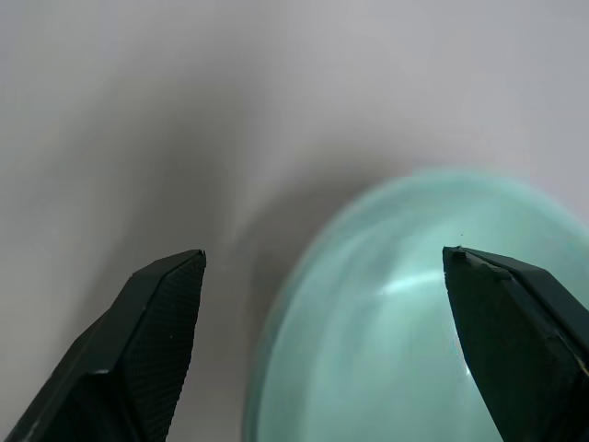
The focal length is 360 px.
Prompt: Estimate the true distance between the spot at (180,293) and the spot at (368,364). [centimetres]
Response: About 7cm apart.

Prompt: how far the spot at (245,177) from the spot at (504,307)
[centimetres]
Response: Close to 10cm.

Prompt: How far off is the spot at (265,169) from whoever took this picture, in centimetres?
Response: I'd estimate 14cm.

Prompt: Estimate the camera's range to the spot at (329,418). [centimetres]
Response: Around 12cm.

Prompt: depth from camera for the spot at (245,177)
[centimetres]
Response: About 14cm.

Prompt: Which is farther from the spot the photo was taken from, the spot at (368,364) or the spot at (493,255)?
Response: The spot at (368,364) is deeper.

